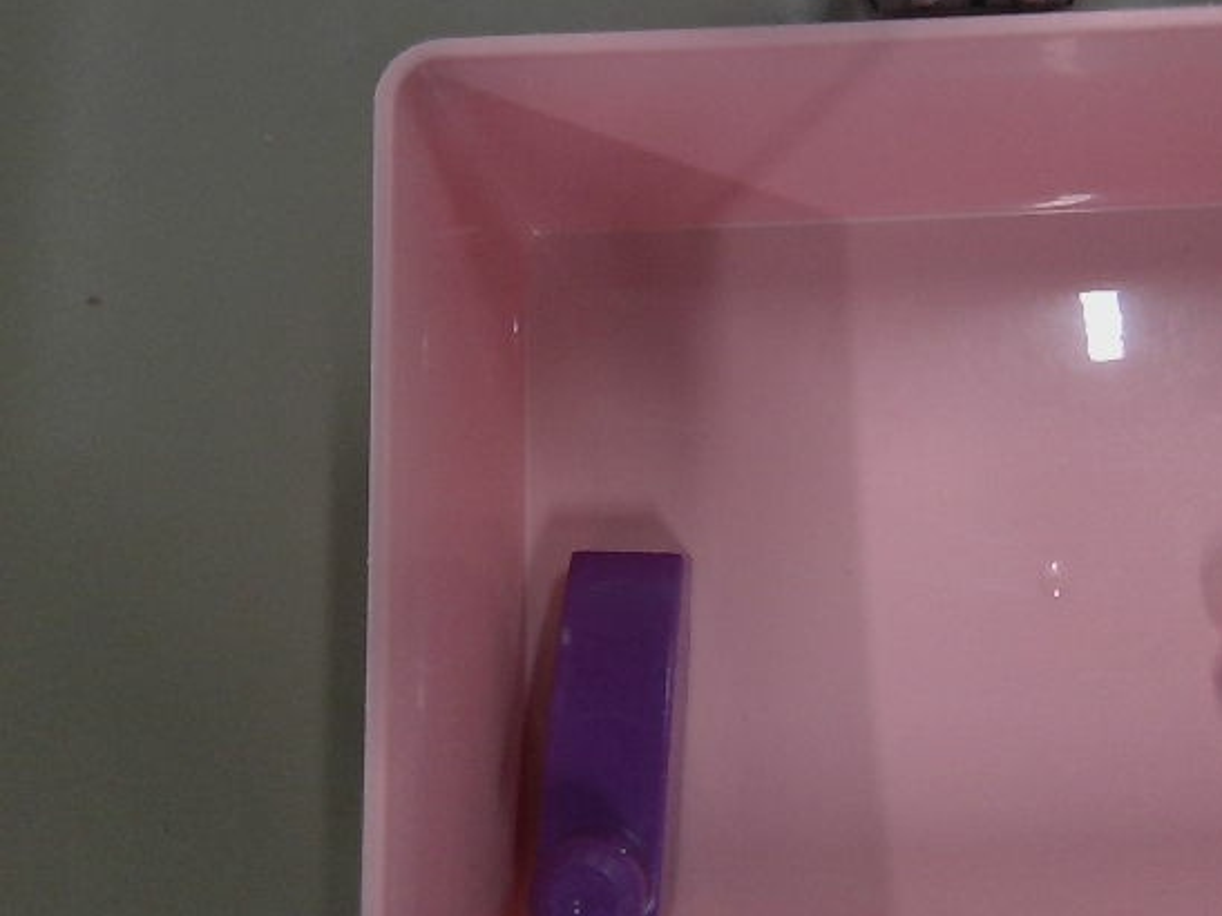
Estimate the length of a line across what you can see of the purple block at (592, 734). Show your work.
Actual size ≈ 3.1 cm
Endpoints: (548, 730), (673, 742)
Size in pixels = √((673 - 548)² + (742 - 730)²) = 126 px
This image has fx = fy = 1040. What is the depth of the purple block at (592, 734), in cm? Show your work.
Distance = focal length × actual size / size in pixels = 1040 × 3.1 / 126 = 25.6 cm
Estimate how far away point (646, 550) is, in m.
0.303
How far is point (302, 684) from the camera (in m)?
0.303
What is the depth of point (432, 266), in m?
0.239
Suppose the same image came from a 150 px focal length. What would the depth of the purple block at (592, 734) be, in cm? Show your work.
Distance = focal length × actual size / size in pixels = 150 × 3.1 / 126 = 3.7 cm
